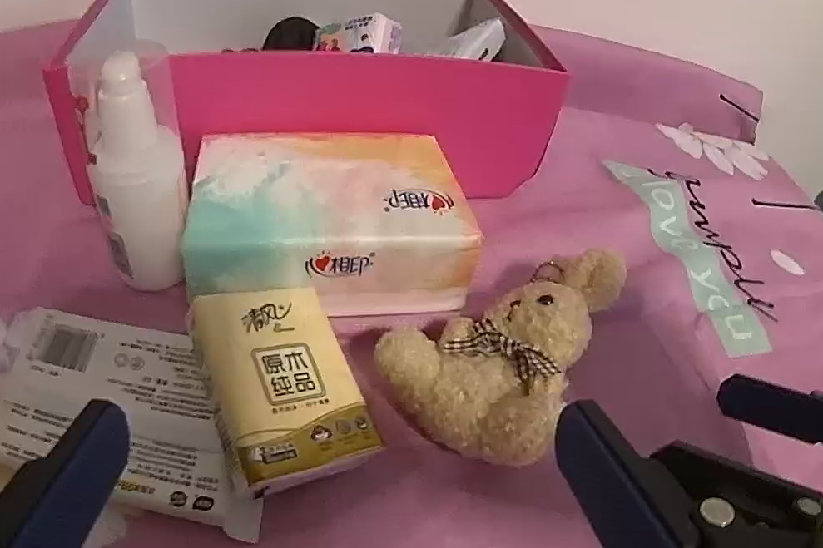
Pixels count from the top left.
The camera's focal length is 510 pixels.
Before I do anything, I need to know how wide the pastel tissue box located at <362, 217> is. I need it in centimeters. roughly 12.1 cm
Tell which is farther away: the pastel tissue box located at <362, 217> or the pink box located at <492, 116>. The pink box is more distant.
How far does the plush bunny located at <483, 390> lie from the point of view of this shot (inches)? 6.9 in, roughly.
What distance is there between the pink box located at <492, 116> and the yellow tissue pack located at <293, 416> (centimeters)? Roughly 19.3 cm.
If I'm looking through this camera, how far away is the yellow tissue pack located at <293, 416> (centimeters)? 16.7 cm from the camera.
